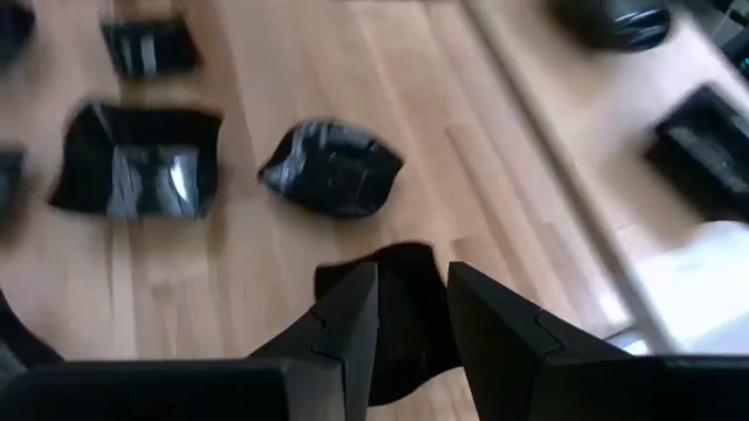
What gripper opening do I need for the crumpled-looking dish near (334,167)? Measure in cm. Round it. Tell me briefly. The true width of the crumpled-looking dish near (334,167) is 9 centimeters.
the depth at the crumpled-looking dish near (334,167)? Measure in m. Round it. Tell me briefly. The depth of the crumpled-looking dish near (334,167) is 0.28 meters.
